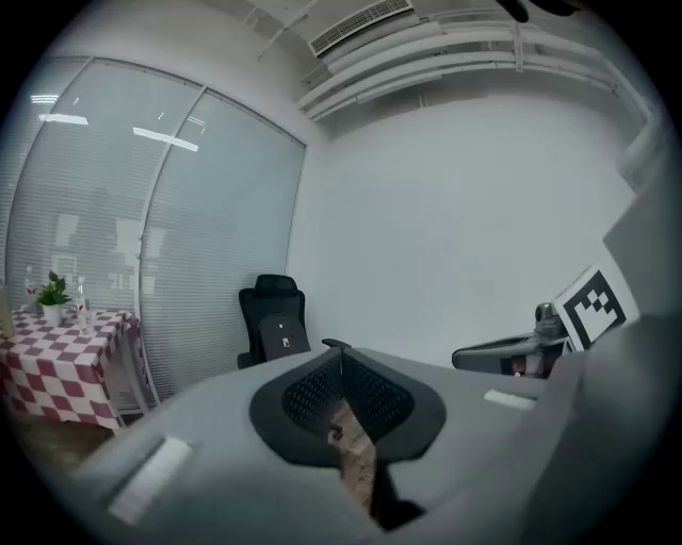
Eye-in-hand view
### From the camera, how far is the point at (394, 184) (inches)?
45.4 inches

### What distance separates the point at (423, 234) from the camera (inches)?
39.9 inches

### Compared with the point at (302, 251), is the point at (255, 298) closer to the camera?
yep

### In this picture, how far from the camera is the point at (225, 262) (inches)?
39.6 inches

### What's the z-distance of the point at (296, 133) from the camera (inches)?
51.1 inches

